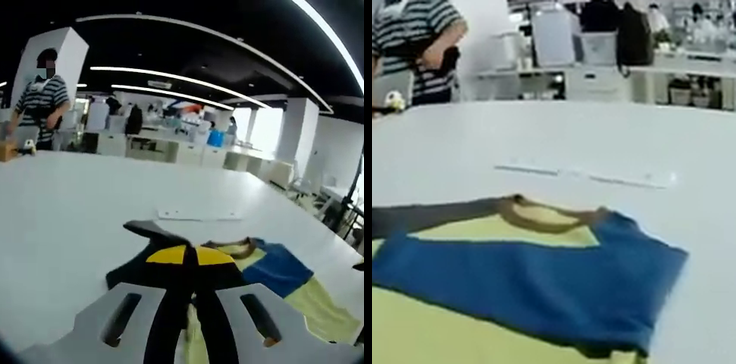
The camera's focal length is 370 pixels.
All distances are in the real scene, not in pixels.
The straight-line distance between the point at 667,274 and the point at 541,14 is 248.0cm.
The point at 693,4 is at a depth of 496.9cm.
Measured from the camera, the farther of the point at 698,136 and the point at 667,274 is the point at 698,136.
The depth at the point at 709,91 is 429.9cm.
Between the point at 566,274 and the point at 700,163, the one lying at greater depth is the point at 700,163.
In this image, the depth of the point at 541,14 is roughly 244.4cm.
